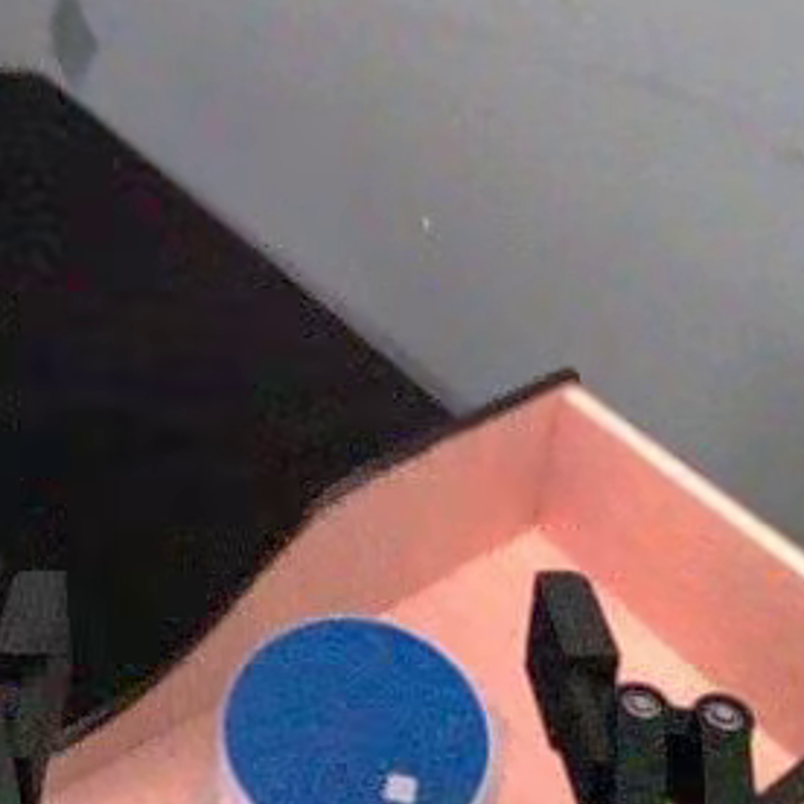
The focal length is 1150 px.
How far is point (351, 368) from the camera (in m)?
0.54
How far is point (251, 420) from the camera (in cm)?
50.8
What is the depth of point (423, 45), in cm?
45.8
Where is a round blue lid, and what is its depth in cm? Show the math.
Location: (353, 726)
Edge pixels: (225, 725), (487, 732)
Apparent size = sqrt((487 - 225)^2 + (732 - 725)^2) = 262 px
Actual size ≈ 5.1 cm
Distance = focal length * actual size / apparent size = 1150 * 5.1 / 262 = 22.4 cm
